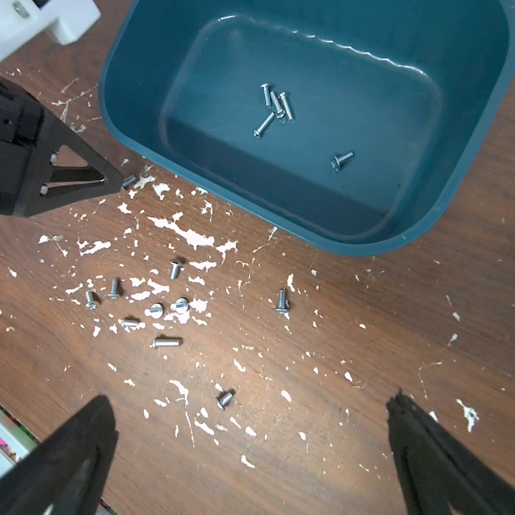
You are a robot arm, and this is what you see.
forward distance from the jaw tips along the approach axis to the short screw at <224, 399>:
9 centimetres
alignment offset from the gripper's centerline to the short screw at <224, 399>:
2 centimetres to the left and 11 centimetres down
